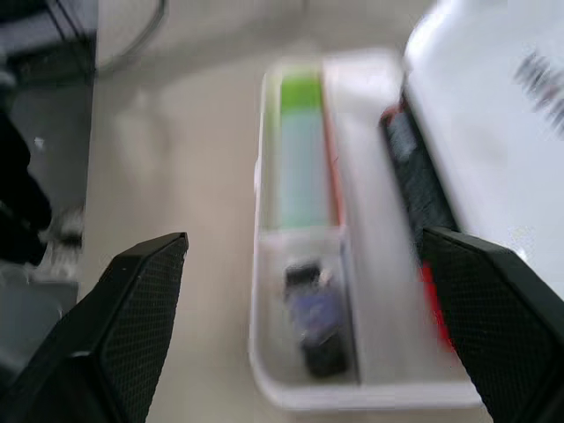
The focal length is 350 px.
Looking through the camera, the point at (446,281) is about 8.9 centimetres away.
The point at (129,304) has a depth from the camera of 6.5 centimetres.
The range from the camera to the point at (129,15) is 38.6 centimetres.
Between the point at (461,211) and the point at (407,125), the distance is 6.9 centimetres.
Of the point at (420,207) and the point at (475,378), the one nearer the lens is the point at (475,378).
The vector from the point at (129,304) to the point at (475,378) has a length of 7.5 centimetres.
